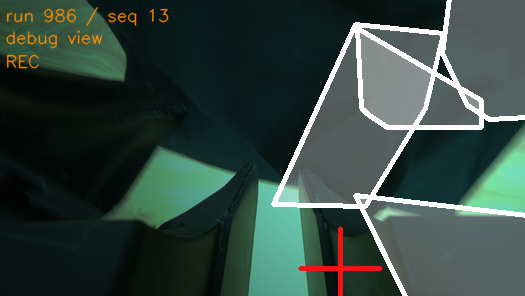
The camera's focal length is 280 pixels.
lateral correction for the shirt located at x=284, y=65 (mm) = right by 4
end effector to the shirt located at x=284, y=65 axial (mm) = 42
